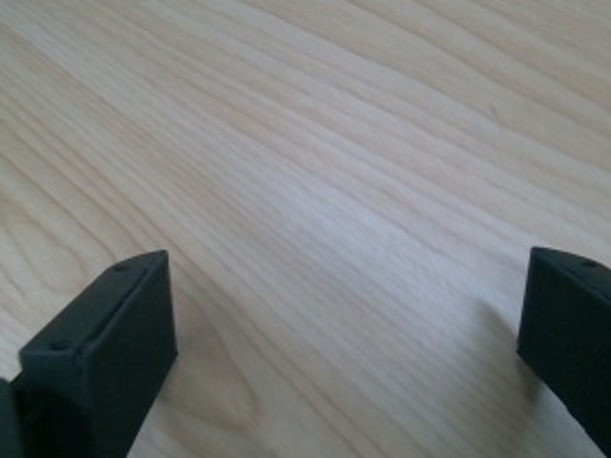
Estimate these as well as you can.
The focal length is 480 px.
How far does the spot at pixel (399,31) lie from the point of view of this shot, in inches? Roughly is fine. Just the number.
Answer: 6
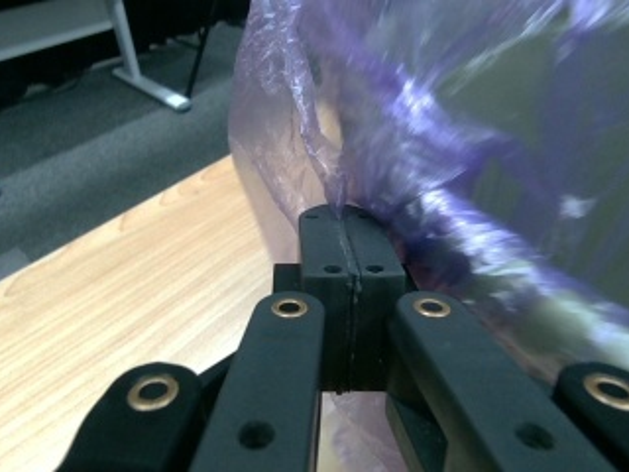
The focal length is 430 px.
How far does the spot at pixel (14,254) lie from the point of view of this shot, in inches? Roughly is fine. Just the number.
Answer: 46
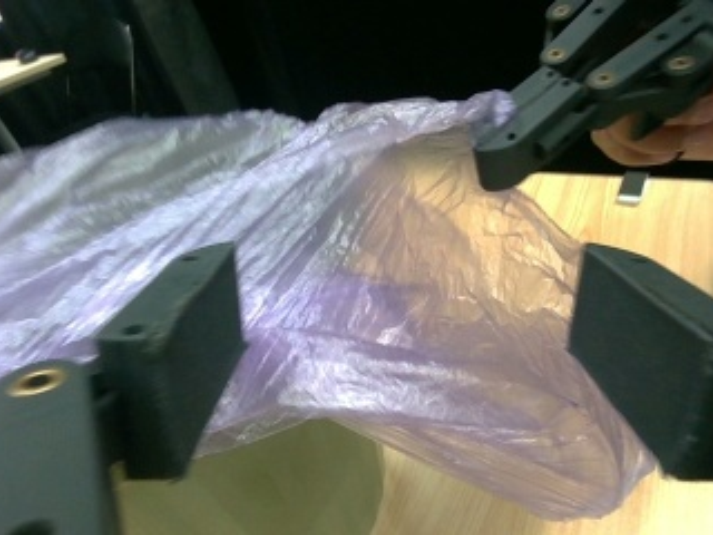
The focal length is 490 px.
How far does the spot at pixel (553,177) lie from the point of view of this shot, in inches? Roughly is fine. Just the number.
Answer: 21
